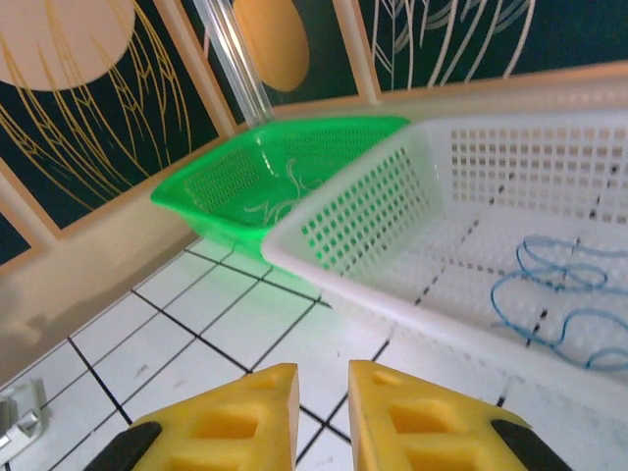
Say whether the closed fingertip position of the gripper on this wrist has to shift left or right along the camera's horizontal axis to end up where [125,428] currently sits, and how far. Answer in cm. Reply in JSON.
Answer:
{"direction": "left", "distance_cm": 17.8}

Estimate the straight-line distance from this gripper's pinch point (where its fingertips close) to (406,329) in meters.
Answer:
0.18

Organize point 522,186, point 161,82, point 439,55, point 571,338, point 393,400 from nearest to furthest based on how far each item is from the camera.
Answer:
point 393,400
point 571,338
point 522,186
point 439,55
point 161,82

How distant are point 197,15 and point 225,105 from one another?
15.2cm

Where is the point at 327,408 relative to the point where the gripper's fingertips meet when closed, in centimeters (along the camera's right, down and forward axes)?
(0.9, 9.8, 20.9)

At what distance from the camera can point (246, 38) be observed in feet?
2.23

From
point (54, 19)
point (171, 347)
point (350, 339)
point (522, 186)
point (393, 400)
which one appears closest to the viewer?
point (393, 400)

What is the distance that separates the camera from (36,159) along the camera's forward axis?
538 millimetres

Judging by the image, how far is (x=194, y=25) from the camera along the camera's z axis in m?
0.66

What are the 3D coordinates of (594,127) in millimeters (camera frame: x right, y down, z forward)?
(234, -94, 320)

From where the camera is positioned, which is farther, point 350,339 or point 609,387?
point 350,339

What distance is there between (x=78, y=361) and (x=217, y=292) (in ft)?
0.61

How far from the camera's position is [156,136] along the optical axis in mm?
645

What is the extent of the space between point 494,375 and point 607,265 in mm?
166

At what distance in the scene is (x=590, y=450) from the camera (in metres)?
0.22

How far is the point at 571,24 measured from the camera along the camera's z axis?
0.37 metres

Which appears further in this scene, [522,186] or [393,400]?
[522,186]

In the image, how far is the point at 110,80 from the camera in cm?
58.5

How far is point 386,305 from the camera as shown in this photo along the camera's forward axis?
0.728 ft

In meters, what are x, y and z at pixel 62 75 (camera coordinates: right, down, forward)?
(-0.356, -0.233, 0.543)

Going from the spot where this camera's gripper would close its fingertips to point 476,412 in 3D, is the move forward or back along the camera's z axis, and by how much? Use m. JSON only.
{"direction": "back", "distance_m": 0.027}

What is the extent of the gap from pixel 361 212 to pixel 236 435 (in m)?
0.33

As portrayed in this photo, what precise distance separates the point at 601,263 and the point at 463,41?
0.29 meters

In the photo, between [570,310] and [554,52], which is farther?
[554,52]

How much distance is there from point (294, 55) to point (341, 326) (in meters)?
0.47

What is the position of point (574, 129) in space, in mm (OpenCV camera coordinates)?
(225, -95, 331)

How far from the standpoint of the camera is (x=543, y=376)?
0.16m
